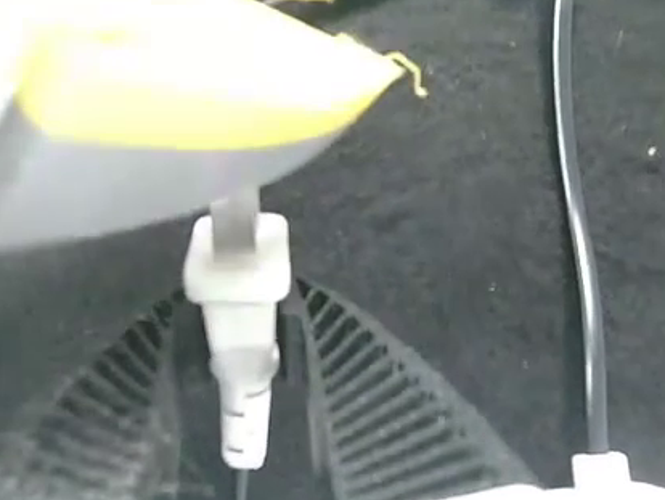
Quick one: depth of the spot at (463, 171)?
a. 382 millimeters
b. 787 millimeters
c. 90 millimeters
d. 186 millimeters
Answer: d
What's the range from the camera to the spot at (601, 195)?
a. 382 millimeters
b. 190 millimeters
c. 270 millimeters
Answer: b
The spot at (648, 179): more than 300 millimeters from the lens or not?
a. No
b. Yes
Answer: a
